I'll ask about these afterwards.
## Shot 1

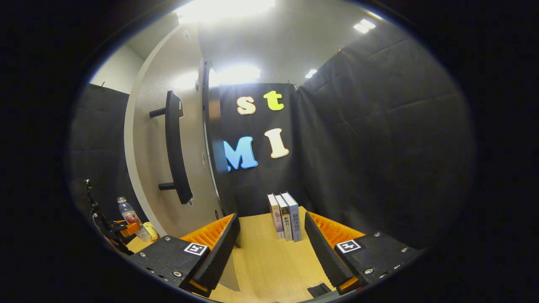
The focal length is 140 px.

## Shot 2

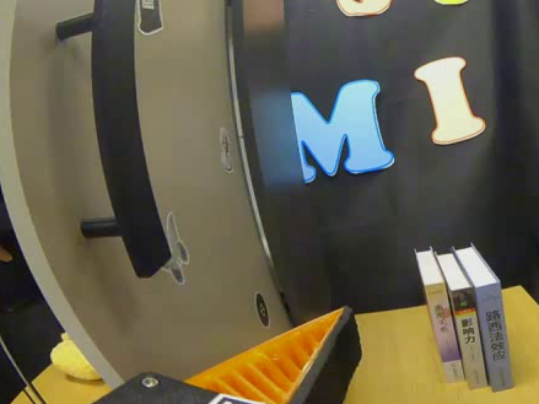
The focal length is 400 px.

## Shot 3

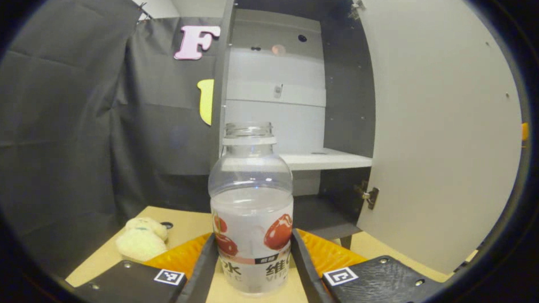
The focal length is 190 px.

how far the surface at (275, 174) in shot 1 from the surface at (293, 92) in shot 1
The distance is about 43 in.
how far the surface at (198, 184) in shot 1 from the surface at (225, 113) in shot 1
Straight line: 43 in.
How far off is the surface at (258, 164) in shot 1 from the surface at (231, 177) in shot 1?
11 in or so.
